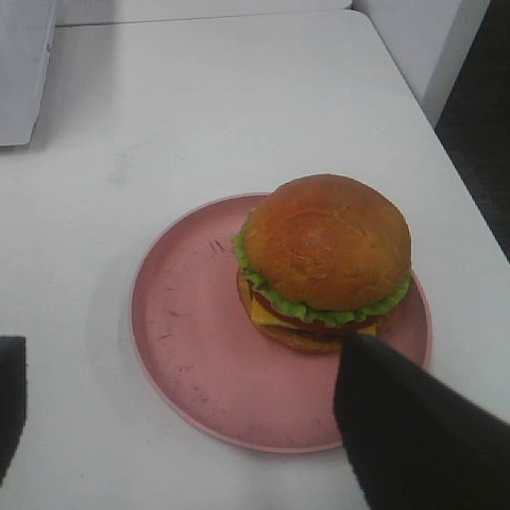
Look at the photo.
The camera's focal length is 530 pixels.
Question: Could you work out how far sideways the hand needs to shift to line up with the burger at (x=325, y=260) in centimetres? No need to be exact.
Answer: Right by 9cm.

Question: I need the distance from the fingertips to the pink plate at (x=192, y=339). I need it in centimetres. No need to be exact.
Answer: 27cm.

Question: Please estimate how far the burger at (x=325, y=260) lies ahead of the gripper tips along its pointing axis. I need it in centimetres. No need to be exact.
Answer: 19cm.

